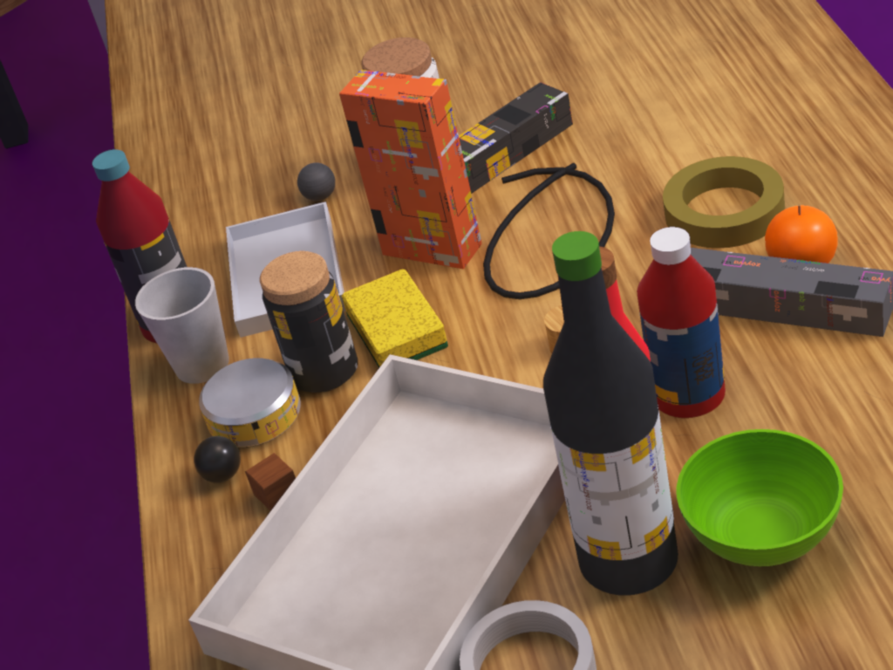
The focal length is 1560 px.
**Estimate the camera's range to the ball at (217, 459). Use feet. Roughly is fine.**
Roughly 4ft.

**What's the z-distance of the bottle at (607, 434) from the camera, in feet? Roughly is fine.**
Roughly 3ft.

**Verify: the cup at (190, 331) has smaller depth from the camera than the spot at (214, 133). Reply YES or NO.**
YES.

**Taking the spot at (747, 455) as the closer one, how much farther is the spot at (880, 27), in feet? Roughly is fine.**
Roughly 6ft.

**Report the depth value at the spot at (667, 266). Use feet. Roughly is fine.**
Roughly 4ft.

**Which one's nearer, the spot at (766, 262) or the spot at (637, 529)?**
The spot at (637, 529).

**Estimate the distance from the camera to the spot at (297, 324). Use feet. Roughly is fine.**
Roughly 4ft.

